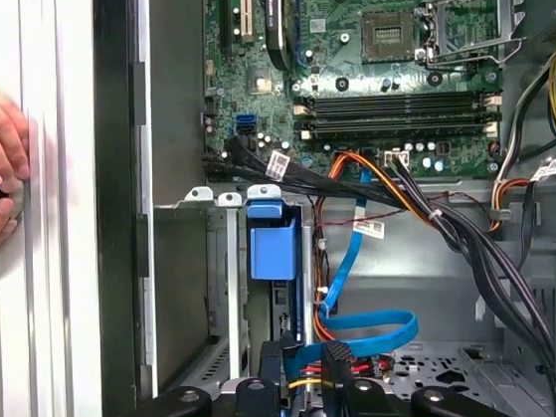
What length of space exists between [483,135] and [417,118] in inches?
2.23

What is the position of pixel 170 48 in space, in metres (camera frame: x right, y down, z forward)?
(-0.074, -0.110, 0.269)

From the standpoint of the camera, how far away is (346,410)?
108mm

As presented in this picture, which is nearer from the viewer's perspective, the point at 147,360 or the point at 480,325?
the point at 147,360

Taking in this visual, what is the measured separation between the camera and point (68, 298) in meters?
0.392

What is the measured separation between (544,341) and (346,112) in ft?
0.680

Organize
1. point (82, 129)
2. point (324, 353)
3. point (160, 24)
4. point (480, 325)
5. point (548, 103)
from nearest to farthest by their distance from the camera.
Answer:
point (324, 353) → point (160, 24) → point (548, 103) → point (480, 325) → point (82, 129)

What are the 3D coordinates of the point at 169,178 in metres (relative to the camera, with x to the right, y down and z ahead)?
(-0.073, -0.020, 0.264)

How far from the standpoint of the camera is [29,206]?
0.397 metres

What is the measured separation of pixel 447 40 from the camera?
12.58 inches

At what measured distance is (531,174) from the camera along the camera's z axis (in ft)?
1.049

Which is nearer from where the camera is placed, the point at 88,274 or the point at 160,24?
the point at 160,24

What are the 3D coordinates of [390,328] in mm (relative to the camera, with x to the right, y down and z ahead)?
(97, 104, 339)

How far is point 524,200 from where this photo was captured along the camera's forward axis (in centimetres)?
25.6

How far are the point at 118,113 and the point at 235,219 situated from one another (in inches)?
3.06

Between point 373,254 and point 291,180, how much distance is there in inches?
4.76

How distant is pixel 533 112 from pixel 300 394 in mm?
287

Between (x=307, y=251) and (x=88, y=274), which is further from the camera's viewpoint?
(x=88, y=274)

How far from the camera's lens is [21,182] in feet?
1.274

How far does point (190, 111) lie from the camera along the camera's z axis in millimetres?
312

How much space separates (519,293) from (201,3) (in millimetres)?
335

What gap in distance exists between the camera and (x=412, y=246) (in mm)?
344

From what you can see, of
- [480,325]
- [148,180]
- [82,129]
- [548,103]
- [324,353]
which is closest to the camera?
[324,353]
